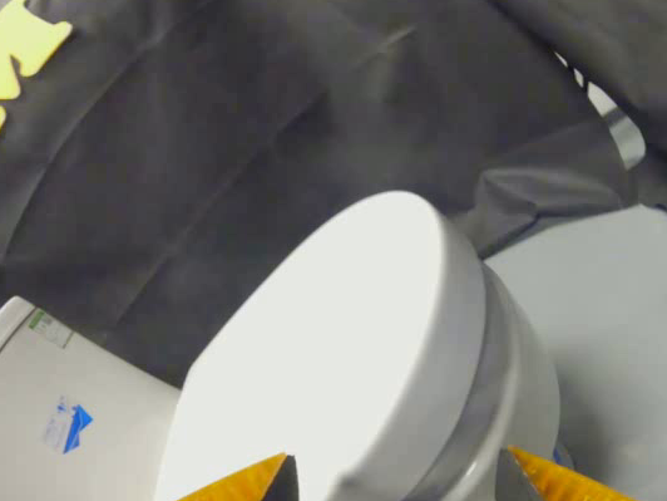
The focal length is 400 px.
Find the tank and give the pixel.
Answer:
(23, 432)

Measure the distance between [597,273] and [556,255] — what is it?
0.14 meters

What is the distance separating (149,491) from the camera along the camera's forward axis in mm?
385

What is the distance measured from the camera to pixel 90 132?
2.575ft

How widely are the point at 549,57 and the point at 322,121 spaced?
0.55 metres

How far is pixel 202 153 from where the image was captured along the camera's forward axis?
0.90 metres

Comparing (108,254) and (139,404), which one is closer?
(139,404)

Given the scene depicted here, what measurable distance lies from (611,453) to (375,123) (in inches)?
34.83

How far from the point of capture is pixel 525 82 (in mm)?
750

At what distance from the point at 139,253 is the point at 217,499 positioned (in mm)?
978

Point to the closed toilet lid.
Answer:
[325, 358]

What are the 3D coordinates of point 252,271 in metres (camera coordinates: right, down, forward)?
(-0.214, 0.060, 1.049)

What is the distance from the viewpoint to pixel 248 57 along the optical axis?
816mm

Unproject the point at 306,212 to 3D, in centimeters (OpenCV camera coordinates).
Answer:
(-6.9, -10.8, 100.4)

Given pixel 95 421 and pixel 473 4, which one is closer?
pixel 95 421

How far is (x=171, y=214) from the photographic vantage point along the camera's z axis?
940mm

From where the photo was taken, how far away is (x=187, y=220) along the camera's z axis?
3.144 ft

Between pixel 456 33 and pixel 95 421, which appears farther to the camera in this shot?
pixel 456 33

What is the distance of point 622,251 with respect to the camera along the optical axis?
63.9 centimetres

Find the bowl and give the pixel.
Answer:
[519, 407]
